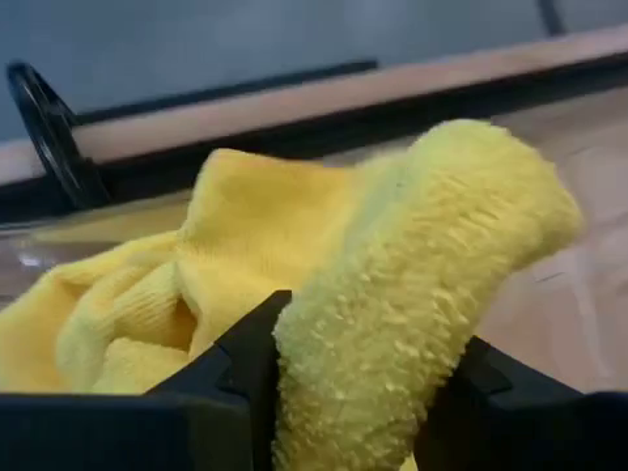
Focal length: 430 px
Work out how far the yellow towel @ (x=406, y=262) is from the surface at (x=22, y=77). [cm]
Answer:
20.3 centimetres
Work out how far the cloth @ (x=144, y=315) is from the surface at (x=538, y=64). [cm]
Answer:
28.5 centimetres
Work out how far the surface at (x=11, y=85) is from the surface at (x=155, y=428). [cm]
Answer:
21.2 centimetres
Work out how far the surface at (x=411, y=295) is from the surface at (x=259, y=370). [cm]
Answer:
2.7 centimetres
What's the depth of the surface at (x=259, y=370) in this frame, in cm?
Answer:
6.5 centimetres
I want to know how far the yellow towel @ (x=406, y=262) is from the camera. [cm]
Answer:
6.9 centimetres
